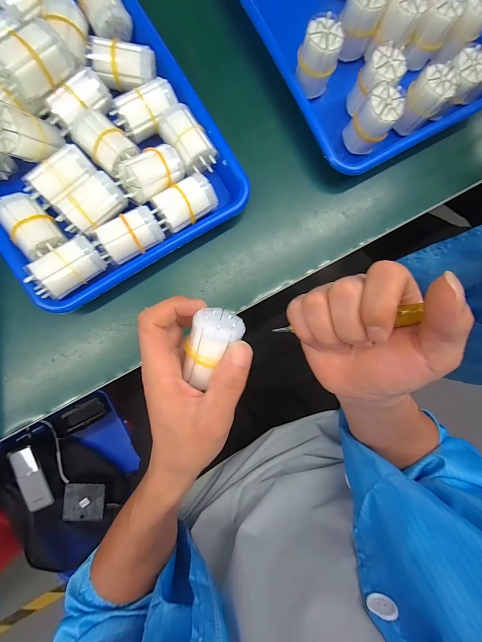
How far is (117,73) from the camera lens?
0.279 metres

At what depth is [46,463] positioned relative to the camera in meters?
0.563

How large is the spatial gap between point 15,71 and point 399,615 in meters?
0.505

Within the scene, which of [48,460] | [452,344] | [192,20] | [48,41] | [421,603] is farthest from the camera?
[48,460]

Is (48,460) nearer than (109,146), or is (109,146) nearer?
(109,146)

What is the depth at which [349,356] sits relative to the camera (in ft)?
0.675

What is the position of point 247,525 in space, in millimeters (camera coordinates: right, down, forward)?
(7, 227, 309)

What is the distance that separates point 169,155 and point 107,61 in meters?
0.113

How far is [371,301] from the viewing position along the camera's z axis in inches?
6.40

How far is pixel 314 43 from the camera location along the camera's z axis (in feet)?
0.885

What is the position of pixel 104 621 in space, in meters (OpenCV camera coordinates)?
(-0.126, 0.277, 0.256)

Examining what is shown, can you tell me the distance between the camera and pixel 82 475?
1.978 ft

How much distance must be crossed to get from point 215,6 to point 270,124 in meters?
0.153

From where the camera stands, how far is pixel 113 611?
0.866 feet

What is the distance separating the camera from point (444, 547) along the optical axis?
19.9 cm

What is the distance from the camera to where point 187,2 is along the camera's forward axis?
0.323 m

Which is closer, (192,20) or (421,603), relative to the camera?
(421,603)

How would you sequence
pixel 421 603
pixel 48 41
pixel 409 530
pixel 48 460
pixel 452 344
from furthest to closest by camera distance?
pixel 48 460 > pixel 48 41 > pixel 409 530 > pixel 421 603 > pixel 452 344

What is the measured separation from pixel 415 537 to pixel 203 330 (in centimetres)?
22.4

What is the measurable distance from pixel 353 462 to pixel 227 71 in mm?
469

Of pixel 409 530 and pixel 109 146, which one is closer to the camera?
pixel 409 530

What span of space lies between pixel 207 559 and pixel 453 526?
264mm

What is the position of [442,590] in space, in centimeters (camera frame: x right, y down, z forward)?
(13.1, 17.5, 18.1)
